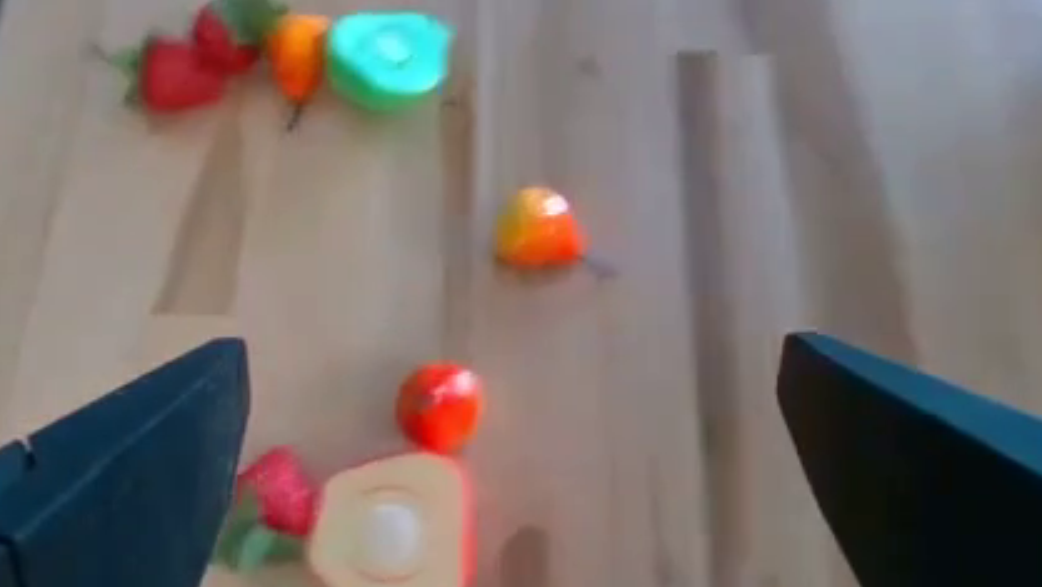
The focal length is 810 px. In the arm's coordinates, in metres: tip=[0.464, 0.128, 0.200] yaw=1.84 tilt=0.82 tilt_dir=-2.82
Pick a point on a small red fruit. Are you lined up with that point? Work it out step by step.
Small red fruit: at (441, 395)
Where the gripper would land, going straight down: (514, 524)
Error right in the picture ~ -0.024 m
Error up in the picture ~ 0.040 m
Picture right, in the arm's axes = (cos(yaw), sin(yaw)) = (cos(1.84), sin(1.84)) = (-0.266, 0.964)
Picture up, in the arm's axes = (-sin(yaw), cos(yaw)) = (-0.964, -0.266)
Move = error right * picture right + error up * picture up = -0.024 * (-0.266, 0.964) + 0.040 * (-0.964, -0.266) = (-0.032, -0.034) m
Goal = tip + move = (0.464, 0.128) + (-0.032, -0.034) = (0.432, 0.094) m
Distance to move = sqrt((-0.032)**2 + (-0.034)**2) = 0.047 m
Lined up (within 0.02 m)? 0.047 >= 0.02, so no
